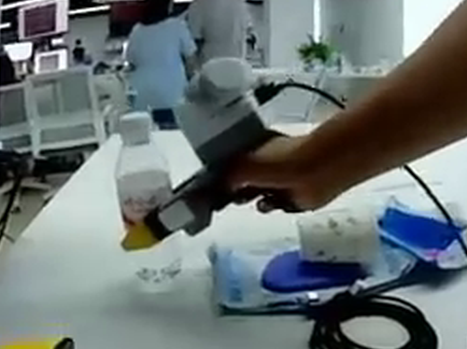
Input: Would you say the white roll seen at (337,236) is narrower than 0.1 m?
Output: yes
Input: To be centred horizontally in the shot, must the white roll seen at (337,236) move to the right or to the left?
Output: left
